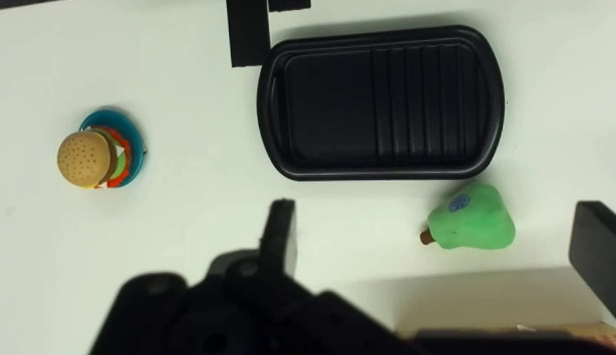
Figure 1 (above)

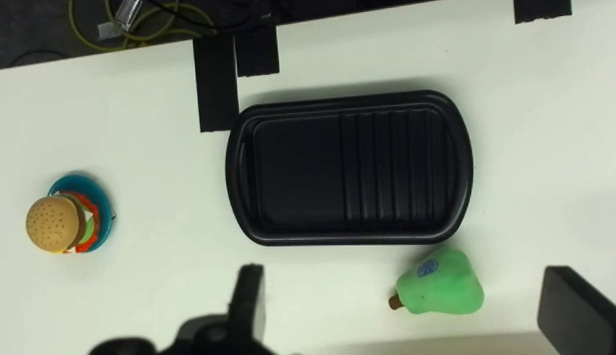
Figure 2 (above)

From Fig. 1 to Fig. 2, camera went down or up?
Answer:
up
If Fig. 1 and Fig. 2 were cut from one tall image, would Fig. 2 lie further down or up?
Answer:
up
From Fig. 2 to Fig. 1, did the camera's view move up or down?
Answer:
down
